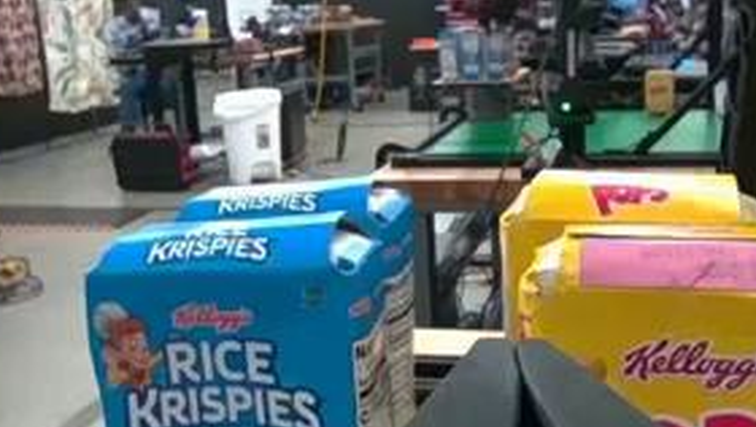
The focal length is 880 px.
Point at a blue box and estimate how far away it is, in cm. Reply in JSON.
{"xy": [233, 312], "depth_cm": 23.0}
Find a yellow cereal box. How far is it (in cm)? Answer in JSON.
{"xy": [562, 198], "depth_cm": 27.1}
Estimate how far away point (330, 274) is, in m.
0.22
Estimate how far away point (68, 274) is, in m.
4.42
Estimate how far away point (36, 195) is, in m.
5.41
